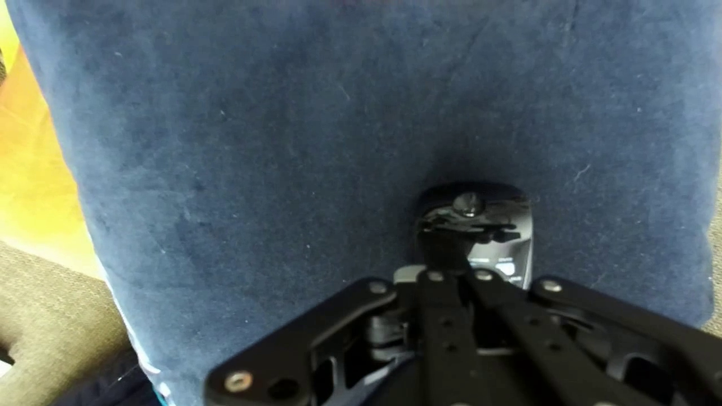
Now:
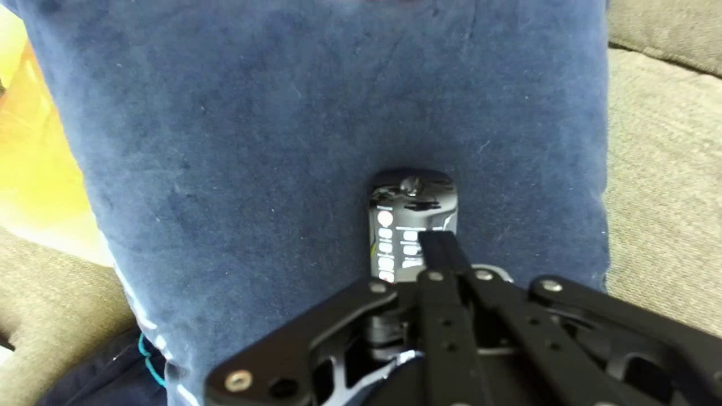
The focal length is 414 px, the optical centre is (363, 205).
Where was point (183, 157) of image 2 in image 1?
[195, 175]
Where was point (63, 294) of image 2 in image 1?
[68, 304]
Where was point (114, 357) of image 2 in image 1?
[119, 377]
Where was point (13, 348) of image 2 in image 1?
[13, 362]
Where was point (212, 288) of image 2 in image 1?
[227, 337]
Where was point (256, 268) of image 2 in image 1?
[283, 316]
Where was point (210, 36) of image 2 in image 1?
[236, 20]
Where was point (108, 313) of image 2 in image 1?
[116, 326]
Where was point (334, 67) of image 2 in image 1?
[394, 63]
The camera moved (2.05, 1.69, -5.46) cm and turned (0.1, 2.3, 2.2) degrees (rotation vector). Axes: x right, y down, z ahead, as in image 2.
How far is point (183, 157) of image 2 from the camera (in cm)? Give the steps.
Match in image 1: (195, 175)
Lens distortion: small
Without the rotation = (195, 175) rotated by (-0.1, -2.3, -2.2) degrees = (174, 182)
Disparity in y = 182 − 157 = 25 px
Pixels from centre = 182 − 205 = -23 px
Depth = (focal length × move down − pixels from centre × move ahead) ÷ disparity = (414 × 1.69 − (-23) × (-5.46)) ÷ 25 = (699.66 − 125.58) ÷ 25 = 574.08 ÷ 25 = 23.0 cm
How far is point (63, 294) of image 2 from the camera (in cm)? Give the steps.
Match in image 1: (68, 304)
Lens distortion: small
Without the rotation = (68, 304) rotated by (-0.1, -2.3, -2.2) degrees = (46, 320)
Disparity in y = 320 − 294 = 26 px
Pixels from centre = 320 − 205 = 115 px
Depth = (focal length × move down − pixels from centre × move ahead) ÷ disparity = (414 × 1.69 − 115 × (-5.46)) ÷ 26 = (699.66 − (-627.9)) ÷ 26 = 1327.56 ÷ 26 = 51.1 cm
